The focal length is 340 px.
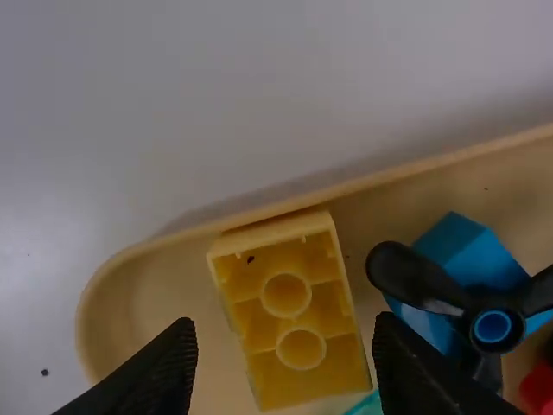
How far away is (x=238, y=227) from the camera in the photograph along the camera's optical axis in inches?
3.87

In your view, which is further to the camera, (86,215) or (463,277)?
(86,215)

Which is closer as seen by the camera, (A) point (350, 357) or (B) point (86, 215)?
(A) point (350, 357)

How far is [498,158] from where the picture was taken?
3.94 inches

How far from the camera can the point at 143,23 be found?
0.096 meters

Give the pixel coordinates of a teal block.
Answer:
[368,405]

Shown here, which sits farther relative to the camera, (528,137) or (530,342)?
(530,342)

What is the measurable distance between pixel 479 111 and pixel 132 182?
10.8cm

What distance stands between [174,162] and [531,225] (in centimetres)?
11.3

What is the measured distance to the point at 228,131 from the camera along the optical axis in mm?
102

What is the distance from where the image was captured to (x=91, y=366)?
4.08 inches

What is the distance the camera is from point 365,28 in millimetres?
95

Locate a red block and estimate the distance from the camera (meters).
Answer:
[539,387], 0.108 meters

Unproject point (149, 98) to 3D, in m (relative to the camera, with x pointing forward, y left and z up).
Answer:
(0.101, 0.041, 0.034)

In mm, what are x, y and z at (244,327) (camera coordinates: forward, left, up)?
(87, 10, -30)

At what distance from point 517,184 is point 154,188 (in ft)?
0.368

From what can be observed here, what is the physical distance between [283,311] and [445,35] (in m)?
0.088

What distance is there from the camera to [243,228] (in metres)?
0.097

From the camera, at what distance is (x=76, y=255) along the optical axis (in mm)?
113
